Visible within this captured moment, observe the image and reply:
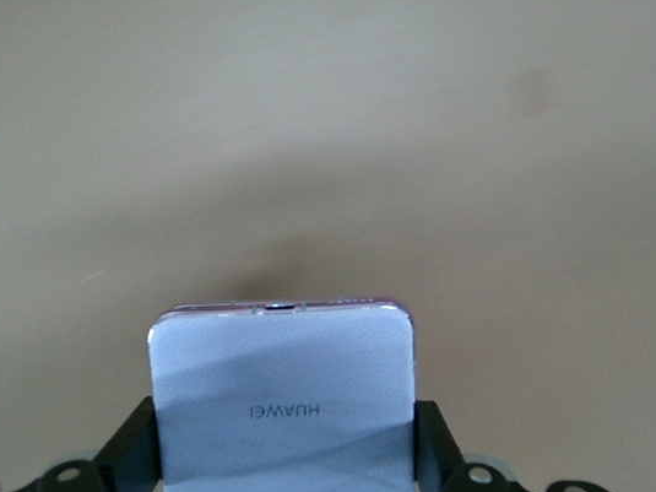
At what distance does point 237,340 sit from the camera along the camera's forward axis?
0.423ft

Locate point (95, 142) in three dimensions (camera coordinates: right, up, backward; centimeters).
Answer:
(-14.8, 6.6, -29.7)

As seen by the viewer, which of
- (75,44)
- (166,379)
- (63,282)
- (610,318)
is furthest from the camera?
(610,318)

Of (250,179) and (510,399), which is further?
(510,399)

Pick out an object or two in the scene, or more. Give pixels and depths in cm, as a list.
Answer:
- pale lavender-white phone [281,409]: 13.2 cm

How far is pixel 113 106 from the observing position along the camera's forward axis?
0.960 ft

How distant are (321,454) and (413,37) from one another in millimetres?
260

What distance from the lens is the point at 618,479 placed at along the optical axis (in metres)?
0.404

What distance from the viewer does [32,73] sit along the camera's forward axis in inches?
11.14

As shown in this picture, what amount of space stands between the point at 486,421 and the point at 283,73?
0.301 metres

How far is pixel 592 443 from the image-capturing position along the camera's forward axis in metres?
0.393

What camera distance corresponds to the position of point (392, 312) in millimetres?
131

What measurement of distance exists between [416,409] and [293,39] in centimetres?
23.8

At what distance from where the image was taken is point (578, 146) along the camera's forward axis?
330 mm

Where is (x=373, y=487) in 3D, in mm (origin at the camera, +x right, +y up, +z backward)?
(13, -69, -137)

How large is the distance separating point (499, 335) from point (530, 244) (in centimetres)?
7.2

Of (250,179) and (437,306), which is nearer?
(250,179)

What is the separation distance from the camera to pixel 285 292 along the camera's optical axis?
0.335 meters
